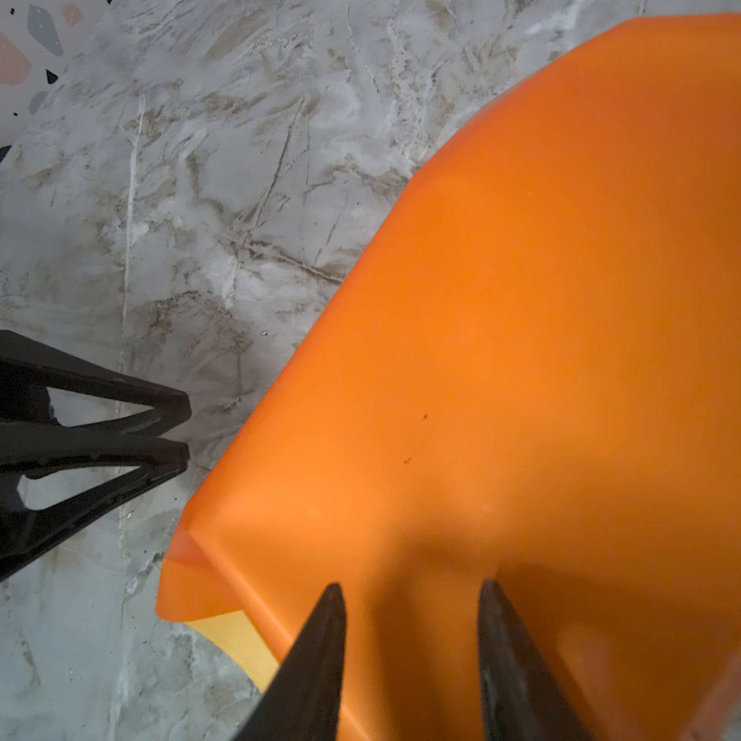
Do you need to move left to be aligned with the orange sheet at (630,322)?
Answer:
No
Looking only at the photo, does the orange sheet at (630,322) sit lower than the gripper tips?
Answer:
No
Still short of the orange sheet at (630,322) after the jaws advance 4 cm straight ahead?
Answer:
No
